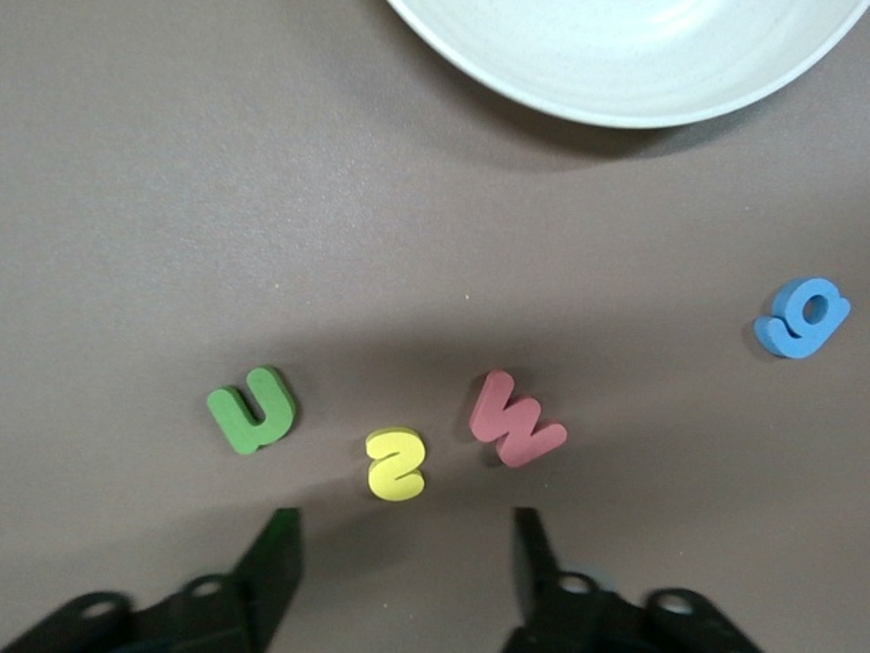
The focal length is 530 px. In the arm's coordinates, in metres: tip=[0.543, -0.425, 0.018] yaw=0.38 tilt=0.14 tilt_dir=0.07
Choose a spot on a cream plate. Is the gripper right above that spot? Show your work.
Cream plate: at (596, 61)
Going straight down, the gripper lands at: (402, 501)
Gap right in the picture ≈ 0.071 m
Gap up in the picture ≈ 0.150 m
Picture right, in the arm's axes = (cos(yaw), sin(yaw)) = (cos(0.38), sin(0.38)) = (0.929, 0.371)
Picture up, in the arm's axes = (-sin(yaw), cos(yaw)) = (-0.371, 0.929)
Move = gap right * picture right + gap up * picture up = 0.071 * (0.929, 0.371) + 0.150 * (-0.371, 0.929) = (0.010, 0.166) m
Target = tip + move = (0.543, -0.425) + (0.010, 0.166) = (0.553, -0.259) m
Length of the move = sqrt(0.010^2 + 0.166^2) = 0.166 m
Lined up (within 0.02 m)? 0.166 >= 0.02, so no
